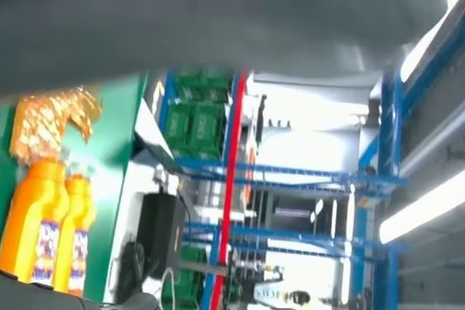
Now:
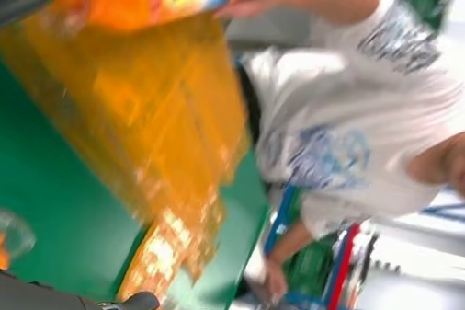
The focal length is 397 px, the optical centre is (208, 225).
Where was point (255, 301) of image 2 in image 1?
[154, 159]
